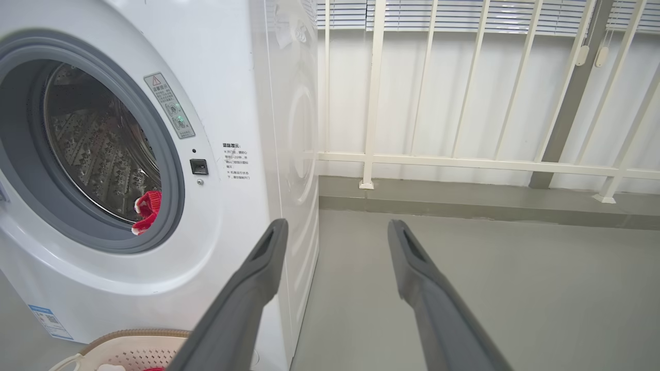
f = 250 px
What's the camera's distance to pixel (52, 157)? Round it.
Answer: It's roughly 46 cm from the lens.
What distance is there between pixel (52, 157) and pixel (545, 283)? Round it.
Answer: The distance is about 126 cm.
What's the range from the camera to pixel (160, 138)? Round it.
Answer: Around 33 cm.
